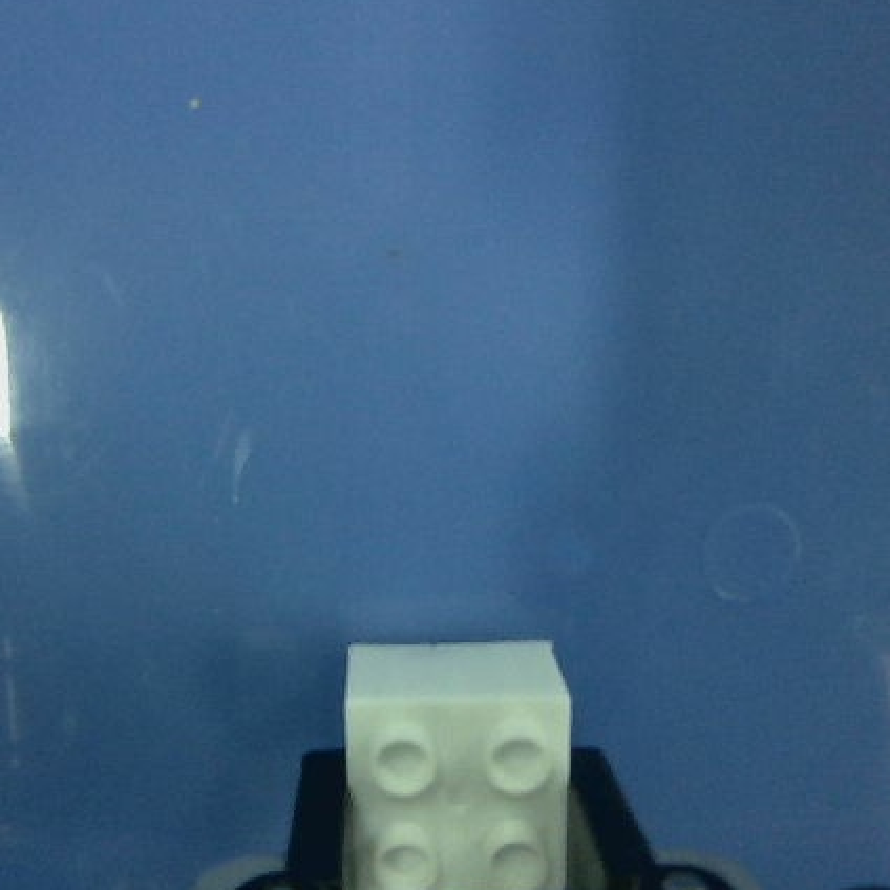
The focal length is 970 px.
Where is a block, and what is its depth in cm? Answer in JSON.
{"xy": [456, 725], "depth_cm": 13.8}
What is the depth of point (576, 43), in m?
0.140
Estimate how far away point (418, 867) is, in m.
0.141
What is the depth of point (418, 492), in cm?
15.2
